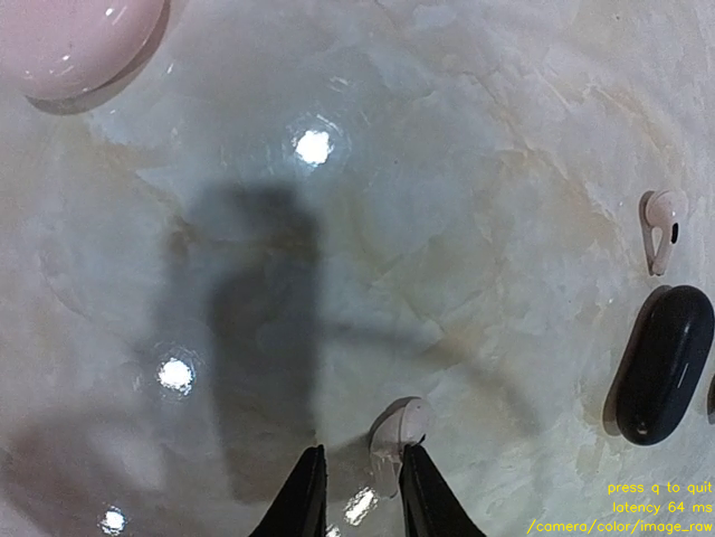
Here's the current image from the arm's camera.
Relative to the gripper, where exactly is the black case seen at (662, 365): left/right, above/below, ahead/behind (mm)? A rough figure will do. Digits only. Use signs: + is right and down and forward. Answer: 111, -9, 18
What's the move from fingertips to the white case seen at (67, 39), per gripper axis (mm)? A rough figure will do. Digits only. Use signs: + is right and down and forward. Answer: -64, -108, 8
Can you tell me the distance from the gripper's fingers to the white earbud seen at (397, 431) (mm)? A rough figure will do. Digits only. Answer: 15
